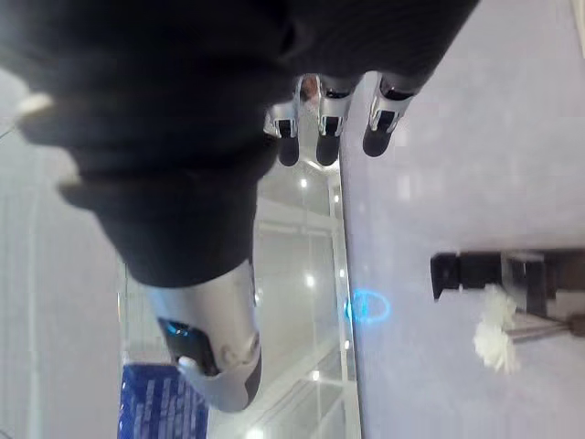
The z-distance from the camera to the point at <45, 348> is 31.3 cm.
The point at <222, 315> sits 7.0 cm from the camera.
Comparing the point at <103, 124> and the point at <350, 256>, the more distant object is the point at <350, 256>.
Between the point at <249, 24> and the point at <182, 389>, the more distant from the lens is the point at <182, 389>.
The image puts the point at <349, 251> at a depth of 42.3 cm.
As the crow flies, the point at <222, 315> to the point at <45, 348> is 37.4 cm.
